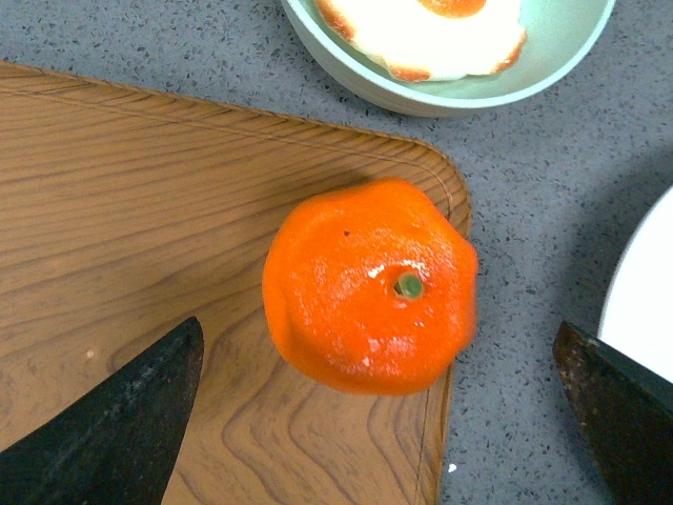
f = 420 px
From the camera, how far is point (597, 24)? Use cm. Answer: 15.5 centimeters
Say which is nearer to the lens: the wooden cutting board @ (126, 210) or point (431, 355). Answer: Point (431, 355)
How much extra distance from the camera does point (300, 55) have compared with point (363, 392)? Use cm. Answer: 6.2 centimeters
